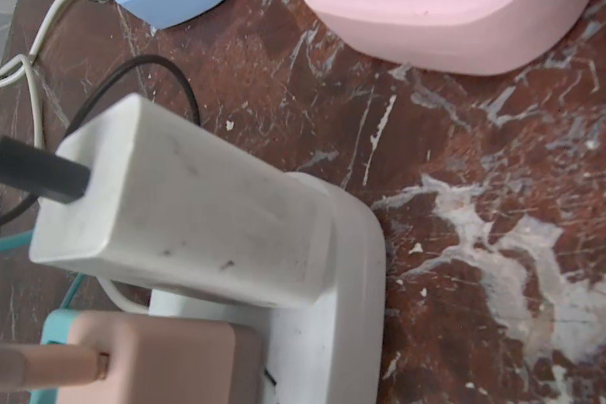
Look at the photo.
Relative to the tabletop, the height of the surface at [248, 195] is 64 mm.
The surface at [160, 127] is 87 mm above the tabletop.
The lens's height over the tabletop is 129 mm.
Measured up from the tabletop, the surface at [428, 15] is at 29 mm.
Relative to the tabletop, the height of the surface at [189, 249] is 76 mm.
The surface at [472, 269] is 0 mm above the tabletop.
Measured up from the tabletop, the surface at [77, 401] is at 82 mm.
